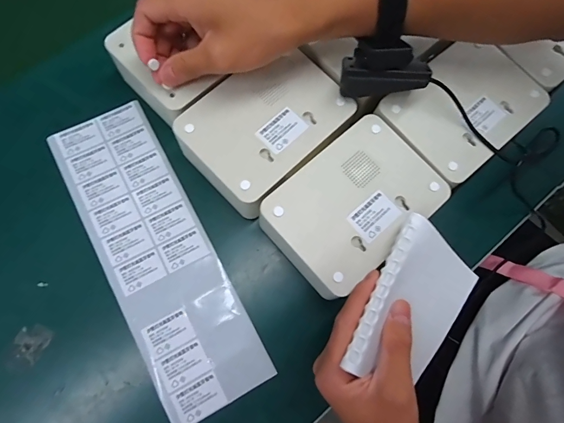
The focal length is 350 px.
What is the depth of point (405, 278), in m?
0.266
